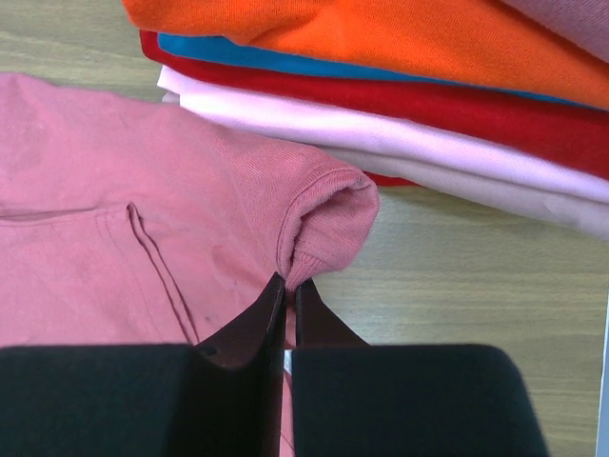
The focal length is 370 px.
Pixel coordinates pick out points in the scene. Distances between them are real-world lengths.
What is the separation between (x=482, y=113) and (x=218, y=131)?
0.115 metres

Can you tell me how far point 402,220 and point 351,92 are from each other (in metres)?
0.118

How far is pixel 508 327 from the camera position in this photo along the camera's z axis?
0.823 ft

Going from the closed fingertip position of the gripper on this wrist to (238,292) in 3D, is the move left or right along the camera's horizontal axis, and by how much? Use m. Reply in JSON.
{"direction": "left", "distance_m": 0.035}

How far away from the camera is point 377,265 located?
247 millimetres

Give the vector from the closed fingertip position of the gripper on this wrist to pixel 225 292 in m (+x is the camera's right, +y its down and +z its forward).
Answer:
(-0.043, 0.018, 0.078)

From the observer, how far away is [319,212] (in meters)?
0.137

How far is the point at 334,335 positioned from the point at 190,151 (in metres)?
0.142

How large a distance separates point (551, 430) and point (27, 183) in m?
0.383

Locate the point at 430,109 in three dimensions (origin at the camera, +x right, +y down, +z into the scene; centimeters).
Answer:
(4.7, -4.7, 14.3)

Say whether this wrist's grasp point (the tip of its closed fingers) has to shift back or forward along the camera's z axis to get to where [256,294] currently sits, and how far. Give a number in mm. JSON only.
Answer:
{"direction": "forward", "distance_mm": 69}

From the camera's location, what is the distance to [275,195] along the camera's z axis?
14.1 centimetres

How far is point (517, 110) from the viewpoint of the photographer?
0.448 ft

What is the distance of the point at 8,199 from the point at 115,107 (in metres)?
0.091

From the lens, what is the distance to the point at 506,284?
0.819 ft

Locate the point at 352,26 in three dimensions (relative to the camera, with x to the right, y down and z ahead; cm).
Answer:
(1.4, -6.4, 11.7)

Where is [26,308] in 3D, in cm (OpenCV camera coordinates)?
(-18.3, 5.1, 24.0)

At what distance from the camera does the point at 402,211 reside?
0.245 metres

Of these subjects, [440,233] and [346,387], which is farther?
[440,233]

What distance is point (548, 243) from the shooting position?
0.817ft

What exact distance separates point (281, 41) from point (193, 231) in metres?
0.129

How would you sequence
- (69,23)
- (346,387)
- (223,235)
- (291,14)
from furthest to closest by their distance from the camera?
1. (69,23)
2. (223,235)
3. (291,14)
4. (346,387)

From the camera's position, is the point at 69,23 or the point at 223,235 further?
the point at 69,23

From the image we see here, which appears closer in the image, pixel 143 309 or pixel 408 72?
pixel 408 72

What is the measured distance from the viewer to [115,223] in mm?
225

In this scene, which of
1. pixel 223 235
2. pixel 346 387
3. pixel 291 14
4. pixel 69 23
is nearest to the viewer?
pixel 346 387

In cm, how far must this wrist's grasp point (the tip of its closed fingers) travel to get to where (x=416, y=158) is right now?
7.8
